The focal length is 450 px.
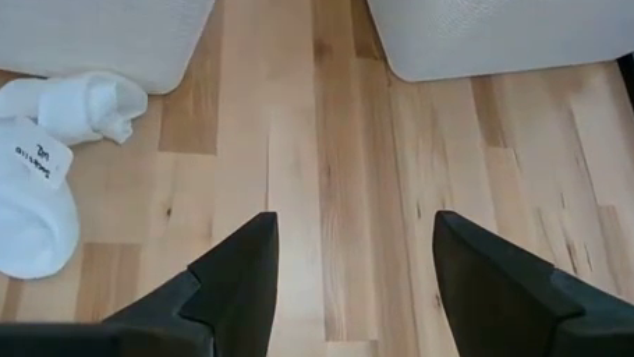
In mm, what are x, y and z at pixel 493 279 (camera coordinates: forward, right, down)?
(77, 30, 17)

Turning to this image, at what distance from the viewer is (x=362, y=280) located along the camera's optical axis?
1.221ft

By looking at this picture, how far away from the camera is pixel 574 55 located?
18.19 inches

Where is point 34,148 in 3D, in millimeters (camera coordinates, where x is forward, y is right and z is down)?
(299, -192, -20)

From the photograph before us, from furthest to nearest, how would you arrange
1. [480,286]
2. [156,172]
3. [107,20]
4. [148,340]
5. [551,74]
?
[551,74] → [156,172] → [107,20] → [480,286] → [148,340]

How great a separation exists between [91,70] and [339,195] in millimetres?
214

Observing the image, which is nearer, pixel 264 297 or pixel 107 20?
pixel 264 297

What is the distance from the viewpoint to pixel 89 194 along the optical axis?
1.082ft

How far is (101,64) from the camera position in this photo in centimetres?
29.2

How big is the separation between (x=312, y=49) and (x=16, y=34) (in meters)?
0.248

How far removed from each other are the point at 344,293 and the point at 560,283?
0.304m

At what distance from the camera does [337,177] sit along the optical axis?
395 millimetres

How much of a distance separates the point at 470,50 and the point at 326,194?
0.179 metres

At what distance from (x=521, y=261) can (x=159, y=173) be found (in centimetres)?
31.5

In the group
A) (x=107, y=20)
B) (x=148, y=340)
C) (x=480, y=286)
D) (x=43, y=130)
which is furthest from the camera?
(x=43, y=130)

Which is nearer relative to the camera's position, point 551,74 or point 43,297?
point 43,297

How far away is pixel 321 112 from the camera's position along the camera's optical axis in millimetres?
411

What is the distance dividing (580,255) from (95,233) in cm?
43.6

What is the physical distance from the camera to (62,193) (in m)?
0.314

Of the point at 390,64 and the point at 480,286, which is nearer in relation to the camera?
the point at 480,286

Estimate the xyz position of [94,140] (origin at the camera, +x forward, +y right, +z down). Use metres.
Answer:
(0.314, -0.158, -0.027)

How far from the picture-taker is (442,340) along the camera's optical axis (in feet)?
1.233

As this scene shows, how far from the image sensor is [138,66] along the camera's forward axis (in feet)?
0.955
